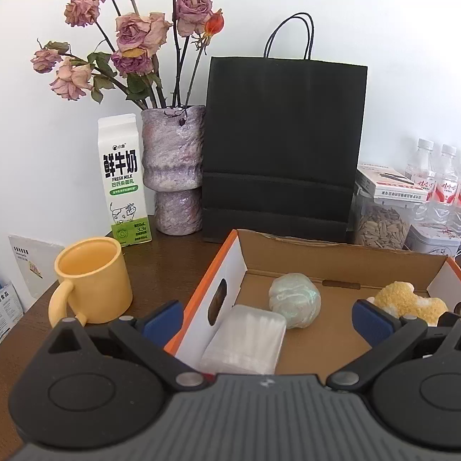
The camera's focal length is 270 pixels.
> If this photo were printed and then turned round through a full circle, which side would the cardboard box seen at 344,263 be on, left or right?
Right
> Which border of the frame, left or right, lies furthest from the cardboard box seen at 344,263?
Left
